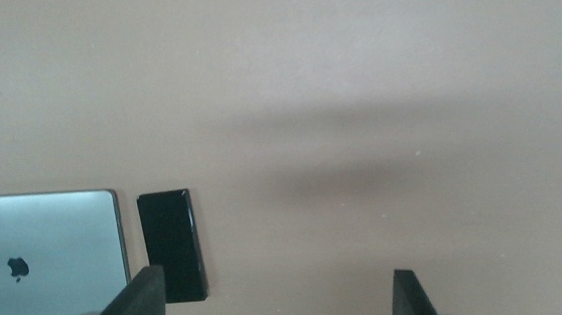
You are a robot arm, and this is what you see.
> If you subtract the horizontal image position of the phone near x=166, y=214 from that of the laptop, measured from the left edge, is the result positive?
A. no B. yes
A.
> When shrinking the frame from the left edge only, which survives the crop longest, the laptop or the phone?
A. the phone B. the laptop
A.
